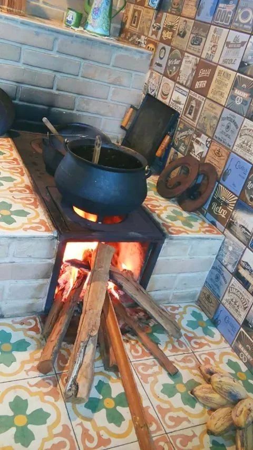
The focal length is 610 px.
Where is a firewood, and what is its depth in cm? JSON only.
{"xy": [89, 326], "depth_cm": 176.7}
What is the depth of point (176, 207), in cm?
218.7
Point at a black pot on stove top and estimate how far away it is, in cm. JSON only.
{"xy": [102, 178], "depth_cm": 180.9}
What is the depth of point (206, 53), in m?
2.129
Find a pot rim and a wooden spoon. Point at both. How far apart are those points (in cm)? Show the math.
Pot rim: at (118, 149), depth ≈ 199.1 cm
Wooden spoon: at (97, 150), depth ≈ 182.1 cm
Offset across the image ≈ 6.5 cm
Depth offset = 199.1 − 182.1 = 17.0 cm
Distance = √(offset across the image² + depth offset²) = √(6.5² + 17.0²) = 18.2 cm
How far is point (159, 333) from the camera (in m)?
2.011
